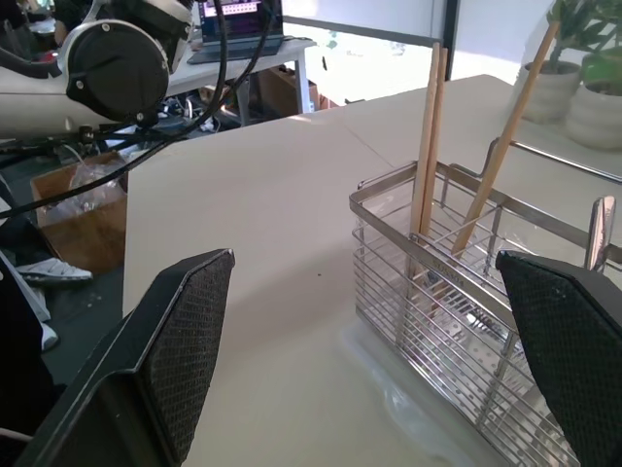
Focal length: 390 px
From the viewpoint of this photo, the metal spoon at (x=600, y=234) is 195 mm away.
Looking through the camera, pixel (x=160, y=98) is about 293 mm away.
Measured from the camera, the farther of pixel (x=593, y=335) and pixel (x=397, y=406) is pixel (x=397, y=406).
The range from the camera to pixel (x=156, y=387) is 60 mm.
